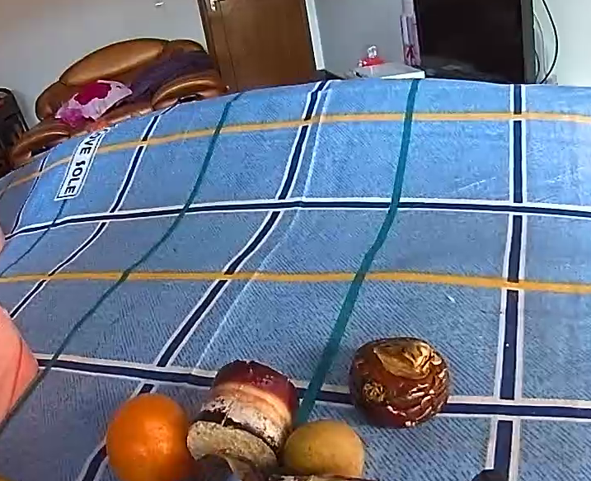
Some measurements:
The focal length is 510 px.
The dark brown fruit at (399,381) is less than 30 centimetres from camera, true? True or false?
true
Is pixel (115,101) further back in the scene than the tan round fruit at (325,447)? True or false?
true
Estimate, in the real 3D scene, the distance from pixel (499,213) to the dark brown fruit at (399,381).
16.6 centimetres
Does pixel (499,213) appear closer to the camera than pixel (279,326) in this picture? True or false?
false
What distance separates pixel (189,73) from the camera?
340.7 centimetres
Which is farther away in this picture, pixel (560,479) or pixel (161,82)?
pixel (161,82)
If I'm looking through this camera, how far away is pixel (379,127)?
36.0 centimetres
